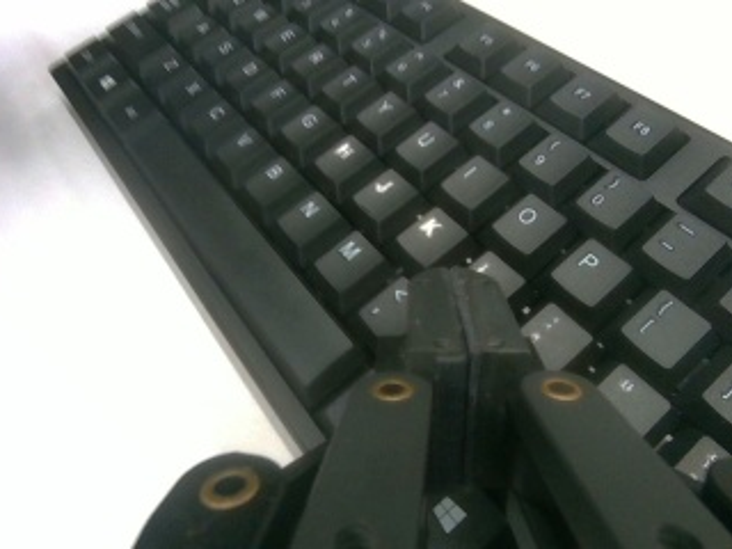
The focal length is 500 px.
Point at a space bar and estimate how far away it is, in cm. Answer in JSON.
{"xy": [314, 355], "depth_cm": 11.2}
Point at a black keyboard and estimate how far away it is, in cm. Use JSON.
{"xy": [348, 142], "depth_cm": 14.0}
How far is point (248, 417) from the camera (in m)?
0.13
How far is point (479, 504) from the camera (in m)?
0.08
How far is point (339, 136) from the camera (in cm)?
14.5
